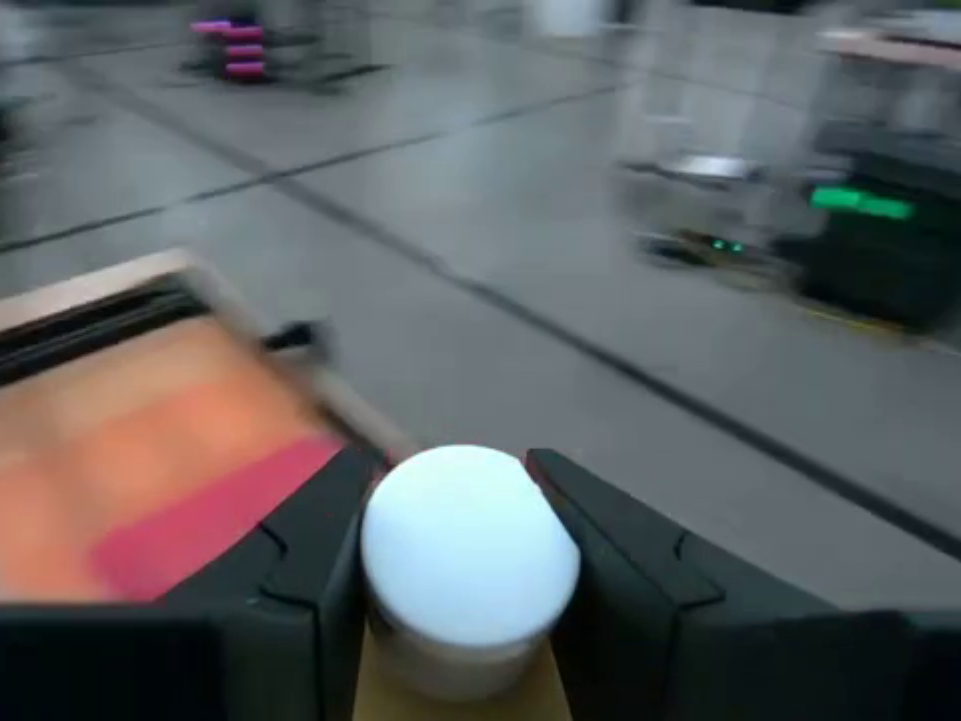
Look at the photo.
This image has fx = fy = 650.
Tell me the width of the white cap near <467, 551> in the real world. Tell me briefly.
roughly 2.4 cm

